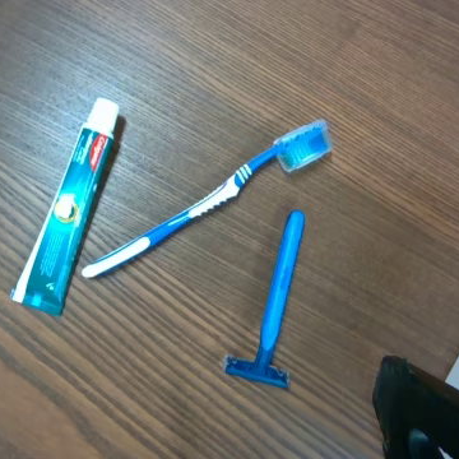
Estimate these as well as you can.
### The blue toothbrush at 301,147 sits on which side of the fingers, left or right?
right

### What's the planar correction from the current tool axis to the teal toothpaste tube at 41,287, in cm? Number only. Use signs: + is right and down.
(-9.0, +8.1)

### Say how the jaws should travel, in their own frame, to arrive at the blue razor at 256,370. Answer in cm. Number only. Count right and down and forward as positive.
(+4.9, +12.1, +12.4)

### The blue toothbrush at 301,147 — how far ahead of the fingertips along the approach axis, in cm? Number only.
19.9

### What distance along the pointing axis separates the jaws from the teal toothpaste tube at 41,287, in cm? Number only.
15.7

